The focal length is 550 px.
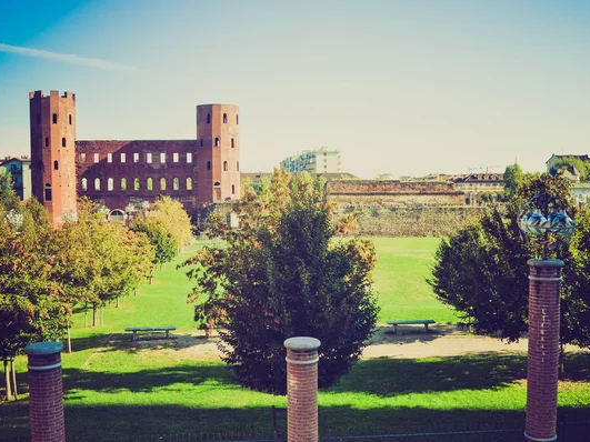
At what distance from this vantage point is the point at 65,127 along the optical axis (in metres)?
56.6

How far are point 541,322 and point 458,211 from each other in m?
54.6

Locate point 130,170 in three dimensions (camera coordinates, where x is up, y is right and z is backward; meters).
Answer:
(5.87, -19.08, -64.57)

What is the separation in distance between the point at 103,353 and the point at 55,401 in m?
10.8

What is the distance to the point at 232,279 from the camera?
11699 millimetres

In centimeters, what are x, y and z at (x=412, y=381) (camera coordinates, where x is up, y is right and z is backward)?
(-420, 308, -1440)

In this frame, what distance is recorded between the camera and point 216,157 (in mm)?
61962

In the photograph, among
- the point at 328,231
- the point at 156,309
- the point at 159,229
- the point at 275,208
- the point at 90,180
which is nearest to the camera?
the point at 328,231

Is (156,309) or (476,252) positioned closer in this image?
(476,252)

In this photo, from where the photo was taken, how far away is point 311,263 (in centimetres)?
1086

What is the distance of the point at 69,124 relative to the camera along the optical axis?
57.4m

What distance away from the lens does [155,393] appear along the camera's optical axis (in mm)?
13764

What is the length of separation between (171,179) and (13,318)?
52.0 metres

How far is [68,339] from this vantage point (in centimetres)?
1805

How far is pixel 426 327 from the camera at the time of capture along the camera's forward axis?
2005 centimetres

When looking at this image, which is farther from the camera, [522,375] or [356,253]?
[522,375]

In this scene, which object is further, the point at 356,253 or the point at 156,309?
the point at 156,309

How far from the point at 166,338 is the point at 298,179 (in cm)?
967

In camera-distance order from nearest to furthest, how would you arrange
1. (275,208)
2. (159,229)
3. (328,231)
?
(328,231), (275,208), (159,229)

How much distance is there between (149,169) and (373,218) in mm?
26534

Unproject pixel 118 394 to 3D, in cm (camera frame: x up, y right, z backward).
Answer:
(-426, -433, -1363)

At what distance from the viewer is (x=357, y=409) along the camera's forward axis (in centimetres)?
1233

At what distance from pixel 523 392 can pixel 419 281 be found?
17.0m
